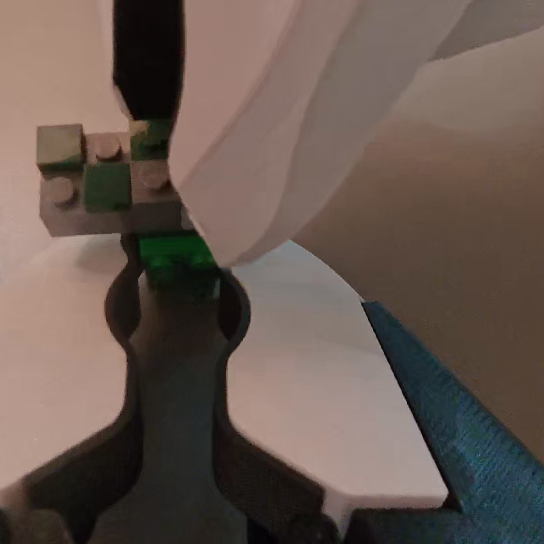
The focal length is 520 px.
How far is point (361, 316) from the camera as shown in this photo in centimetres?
9.6

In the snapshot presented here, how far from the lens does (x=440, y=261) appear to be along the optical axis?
169 mm

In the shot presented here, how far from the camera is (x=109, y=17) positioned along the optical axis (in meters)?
0.082

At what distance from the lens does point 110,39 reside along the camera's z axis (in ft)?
0.275

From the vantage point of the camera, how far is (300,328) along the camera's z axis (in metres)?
0.091

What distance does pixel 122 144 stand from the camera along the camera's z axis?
3.48 inches

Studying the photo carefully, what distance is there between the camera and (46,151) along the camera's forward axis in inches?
3.27
